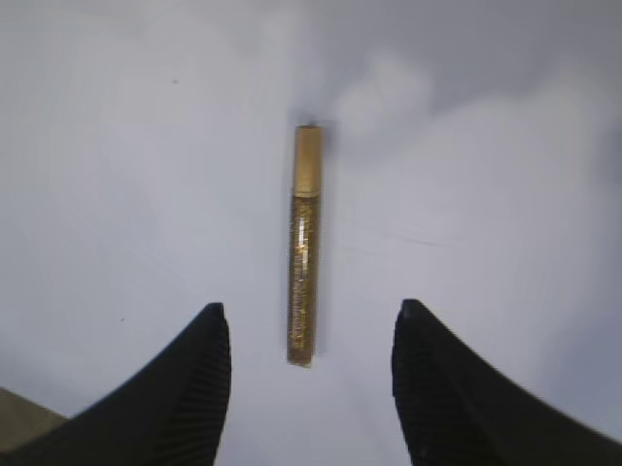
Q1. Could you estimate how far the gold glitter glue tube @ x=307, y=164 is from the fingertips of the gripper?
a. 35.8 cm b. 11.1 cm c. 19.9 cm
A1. b

